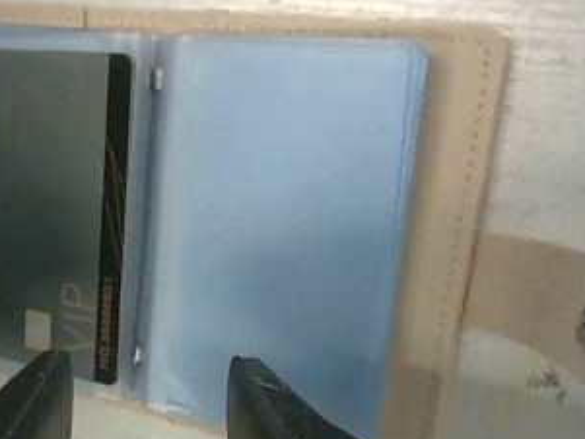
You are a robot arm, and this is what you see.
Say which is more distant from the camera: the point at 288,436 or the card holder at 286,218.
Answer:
the card holder at 286,218
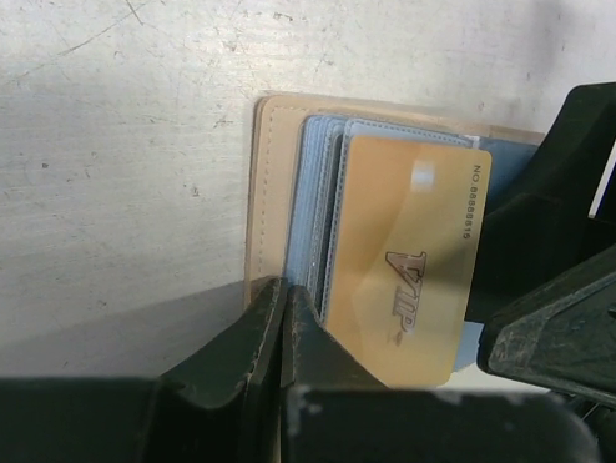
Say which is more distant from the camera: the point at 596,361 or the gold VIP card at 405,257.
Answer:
the gold VIP card at 405,257
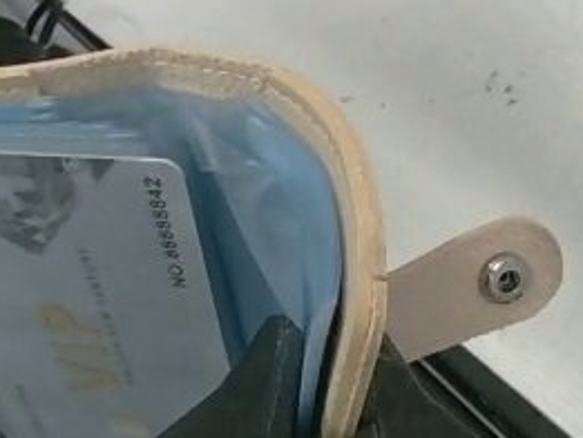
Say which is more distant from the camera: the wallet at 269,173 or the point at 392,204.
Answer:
the point at 392,204
